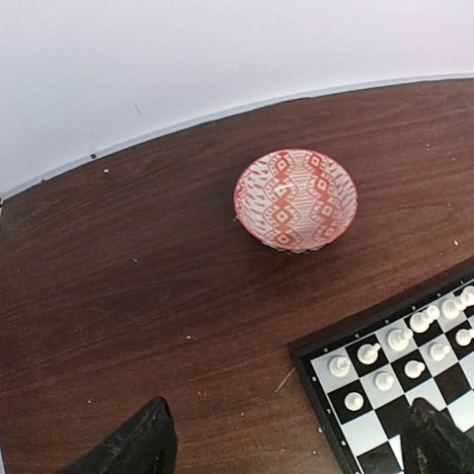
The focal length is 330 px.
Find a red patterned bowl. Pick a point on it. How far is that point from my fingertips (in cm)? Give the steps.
Where the fingertips would meet: at (288, 419), depth ≈ 9.3 cm
Red patterned bowl: at (294, 195), depth ≈ 36.5 cm
Ahead = object depth - fingertip depth = 36.5 - 9.3 = 27.2 cm
Right of the fingertips ≈ 0.9 cm
Down from the fingertips ≈ -11.0 cm
Distance = sqrt(ahead^2 + right^2 + down^2) = sqrt(27.2^2 + 0.9^2 + (-11.0)^2) = 29.4 cm
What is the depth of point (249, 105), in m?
0.463
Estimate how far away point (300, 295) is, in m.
0.327
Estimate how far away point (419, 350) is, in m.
0.281
